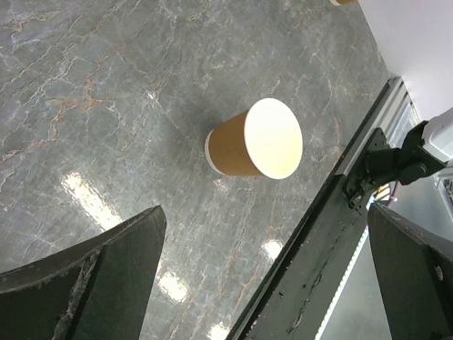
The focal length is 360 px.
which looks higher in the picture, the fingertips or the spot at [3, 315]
The fingertips.

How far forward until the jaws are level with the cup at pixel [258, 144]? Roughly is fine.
Roughly 17 centimetres.

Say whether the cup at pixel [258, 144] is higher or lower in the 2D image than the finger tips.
Higher.

